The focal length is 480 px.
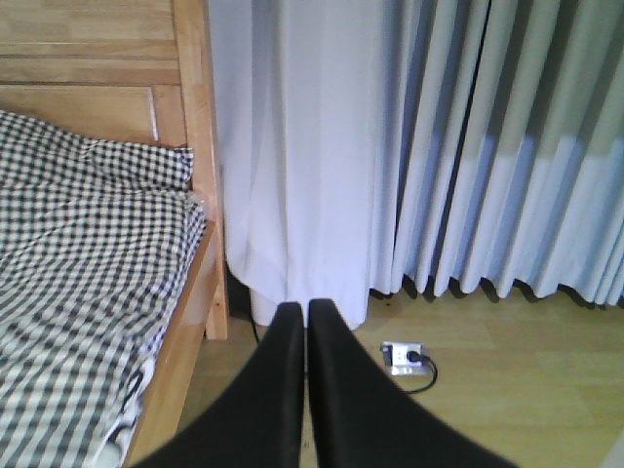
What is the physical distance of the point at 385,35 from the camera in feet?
3.85

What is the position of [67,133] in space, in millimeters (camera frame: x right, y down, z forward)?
(-525, -180, 1086)

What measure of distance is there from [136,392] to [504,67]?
1171mm

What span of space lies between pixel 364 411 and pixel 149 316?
0.73 metres

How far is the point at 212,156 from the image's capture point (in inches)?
44.78

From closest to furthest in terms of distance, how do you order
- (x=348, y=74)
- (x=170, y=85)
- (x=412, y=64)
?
(x=170, y=85)
(x=348, y=74)
(x=412, y=64)

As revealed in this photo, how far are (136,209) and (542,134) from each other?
106.9cm

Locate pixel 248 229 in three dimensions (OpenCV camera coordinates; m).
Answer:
(-0.145, 0.043, 1.284)

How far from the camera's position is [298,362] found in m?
0.09

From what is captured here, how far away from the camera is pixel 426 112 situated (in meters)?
1.29

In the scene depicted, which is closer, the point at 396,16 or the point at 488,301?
the point at 396,16

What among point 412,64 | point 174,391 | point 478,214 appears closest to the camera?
point 174,391

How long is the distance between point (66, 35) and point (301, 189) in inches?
24.48

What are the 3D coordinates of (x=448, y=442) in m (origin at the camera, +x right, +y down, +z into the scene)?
(0.019, 0.030, 0.064)

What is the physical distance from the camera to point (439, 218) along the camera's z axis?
1.45 m

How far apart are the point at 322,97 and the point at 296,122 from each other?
0.294 feet

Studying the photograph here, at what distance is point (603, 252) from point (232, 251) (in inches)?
44.00

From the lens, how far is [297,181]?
4.006 ft

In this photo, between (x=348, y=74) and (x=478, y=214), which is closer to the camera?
(x=348, y=74)

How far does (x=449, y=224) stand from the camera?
1443 mm

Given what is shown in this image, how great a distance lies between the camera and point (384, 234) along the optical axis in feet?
4.78

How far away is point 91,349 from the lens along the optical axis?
615 millimetres
